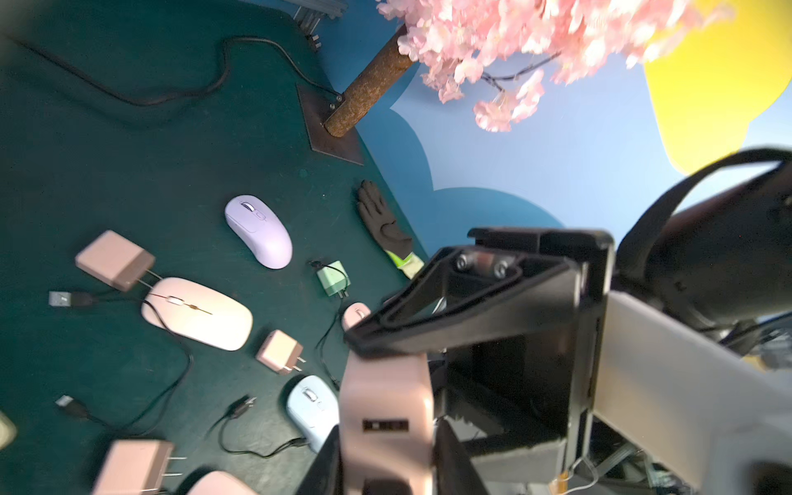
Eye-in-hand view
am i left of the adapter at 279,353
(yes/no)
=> no
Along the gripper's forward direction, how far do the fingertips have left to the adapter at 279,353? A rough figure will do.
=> 9 inches
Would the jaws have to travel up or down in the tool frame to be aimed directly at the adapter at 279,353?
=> down
